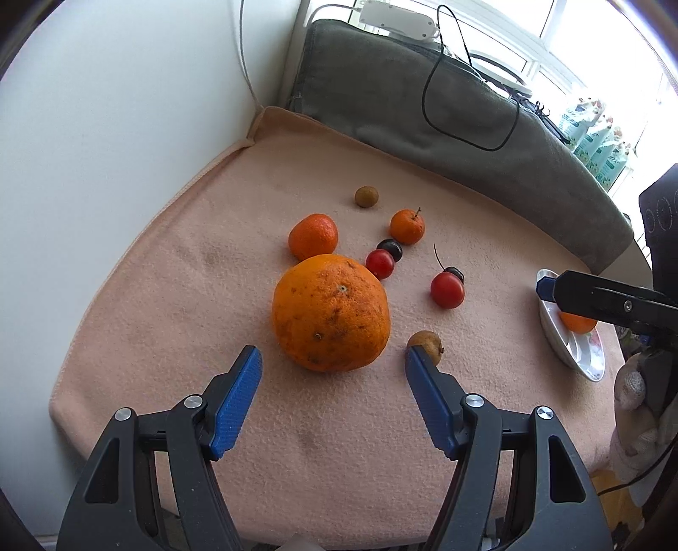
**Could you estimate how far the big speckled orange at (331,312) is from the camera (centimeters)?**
13.6 centimeters

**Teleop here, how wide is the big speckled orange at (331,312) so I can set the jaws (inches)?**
2.7 inches

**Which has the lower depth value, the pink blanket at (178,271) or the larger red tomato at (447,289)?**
the pink blanket

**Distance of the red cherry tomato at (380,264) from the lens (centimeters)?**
21.7 centimeters

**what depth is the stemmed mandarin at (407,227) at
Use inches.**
9.9 inches

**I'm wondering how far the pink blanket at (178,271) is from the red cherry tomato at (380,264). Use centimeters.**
16.4 centimeters

